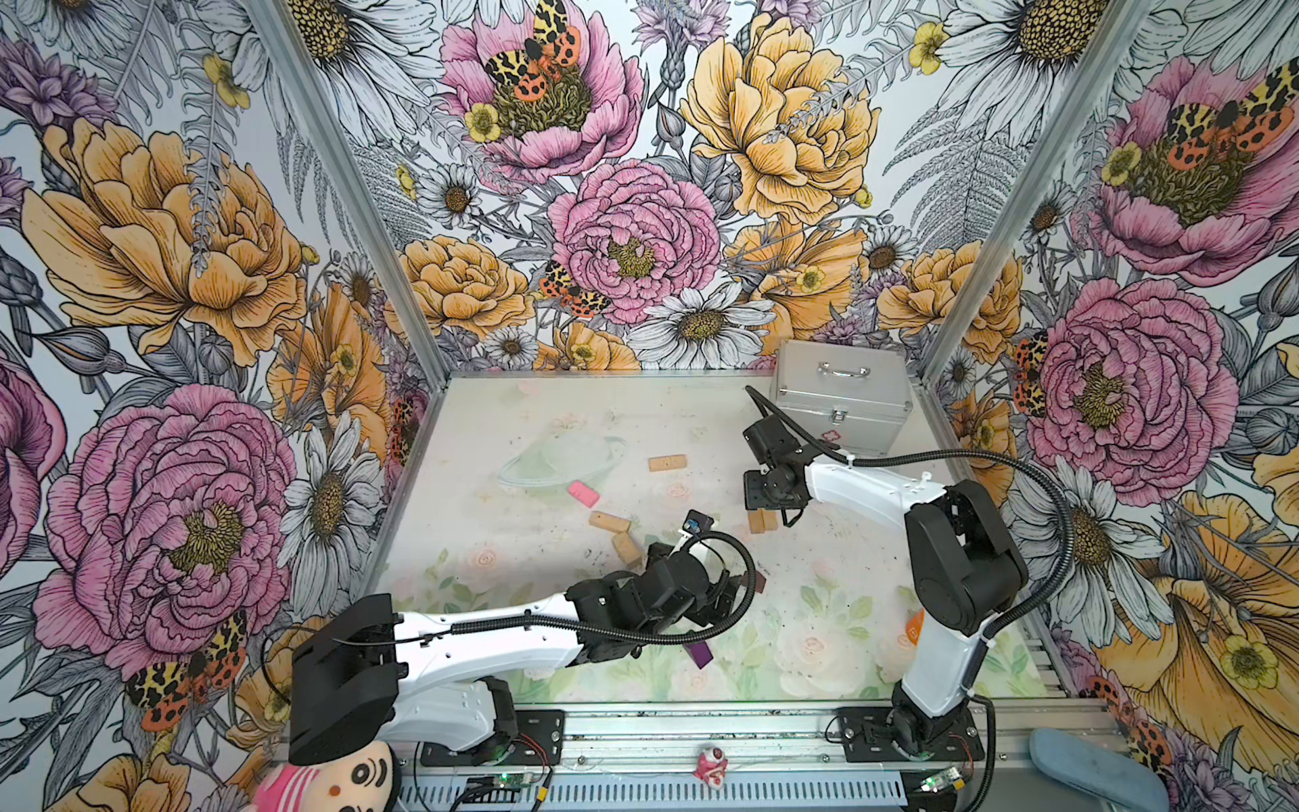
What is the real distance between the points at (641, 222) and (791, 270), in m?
0.32
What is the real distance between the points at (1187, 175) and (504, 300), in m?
1.12
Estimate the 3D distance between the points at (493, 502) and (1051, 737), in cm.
97.8
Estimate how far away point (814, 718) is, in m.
0.79
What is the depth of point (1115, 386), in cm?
76.9
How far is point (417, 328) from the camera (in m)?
1.14
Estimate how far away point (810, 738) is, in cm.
77.0
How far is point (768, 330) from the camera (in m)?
1.18
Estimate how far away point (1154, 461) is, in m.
0.71
